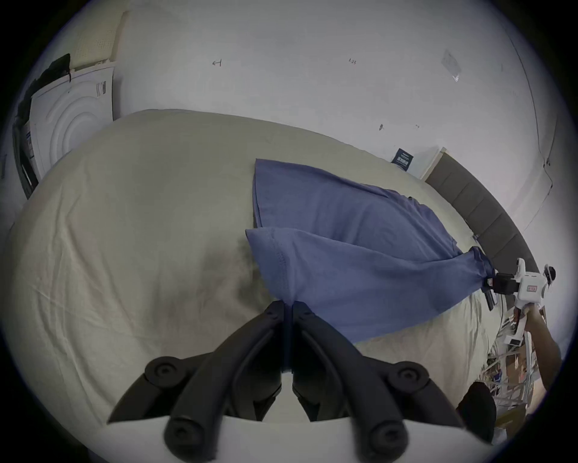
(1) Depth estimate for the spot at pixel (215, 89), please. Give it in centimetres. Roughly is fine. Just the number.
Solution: 60
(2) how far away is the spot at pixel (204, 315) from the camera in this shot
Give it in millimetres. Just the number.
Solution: 140
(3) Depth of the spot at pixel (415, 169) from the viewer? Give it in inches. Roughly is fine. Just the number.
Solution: 41
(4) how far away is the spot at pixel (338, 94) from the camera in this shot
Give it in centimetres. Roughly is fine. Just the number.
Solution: 69
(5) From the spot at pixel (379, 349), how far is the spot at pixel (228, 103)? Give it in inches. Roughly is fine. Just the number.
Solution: 41
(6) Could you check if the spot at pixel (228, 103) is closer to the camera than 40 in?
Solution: yes
